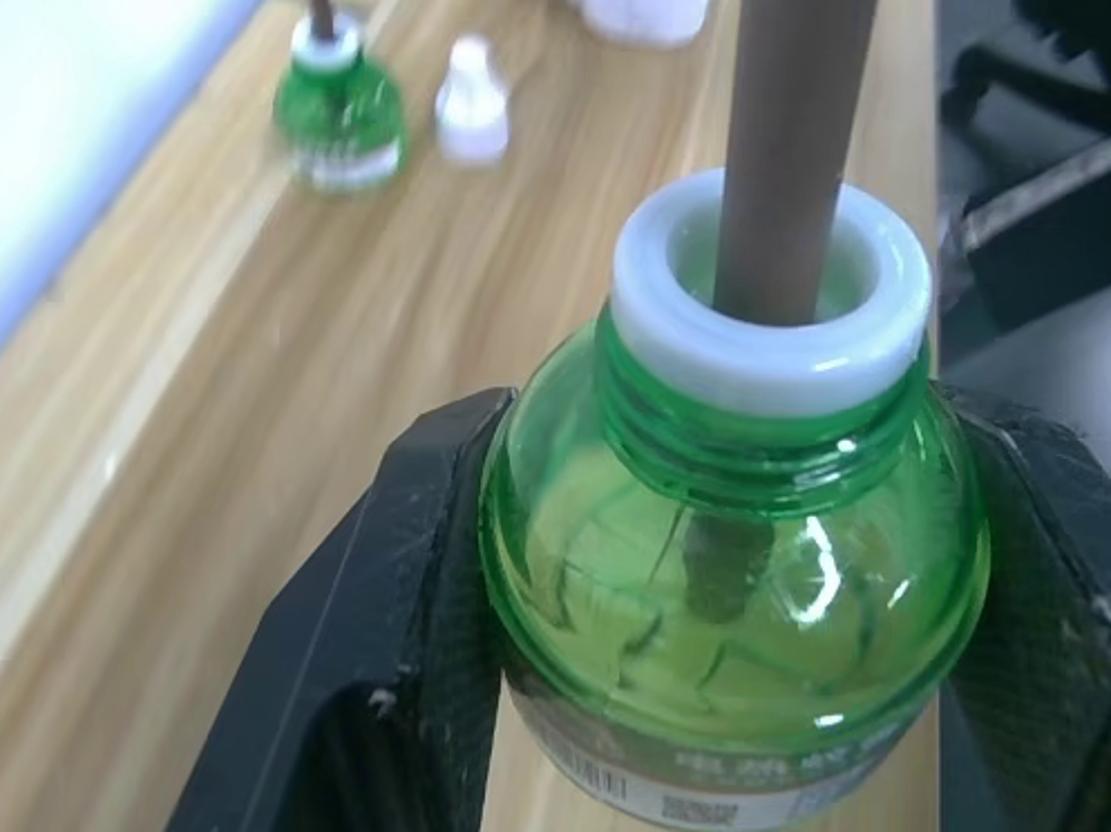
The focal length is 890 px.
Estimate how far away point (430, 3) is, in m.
0.379
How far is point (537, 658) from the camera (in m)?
0.071
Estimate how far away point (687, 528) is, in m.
0.067
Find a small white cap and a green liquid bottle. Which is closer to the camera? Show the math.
Small white cap: pixel (470, 108), depth ≈ 31.2 cm
Green liquid bottle: pixel (734, 533), depth ≈ 6.6 cm
Compare the depths: 6.6 < 31.2
Closer: green liquid bottle
